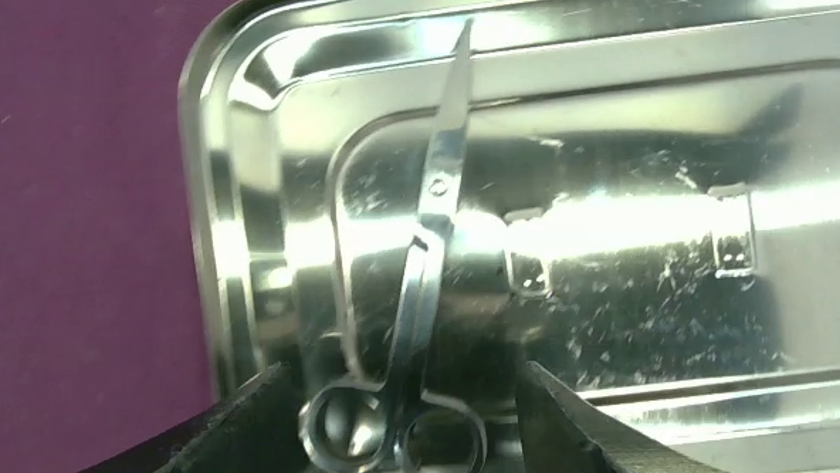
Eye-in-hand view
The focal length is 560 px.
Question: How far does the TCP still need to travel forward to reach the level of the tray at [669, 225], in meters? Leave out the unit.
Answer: 0.037

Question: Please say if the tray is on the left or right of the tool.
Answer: right

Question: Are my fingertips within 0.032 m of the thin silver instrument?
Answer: Yep

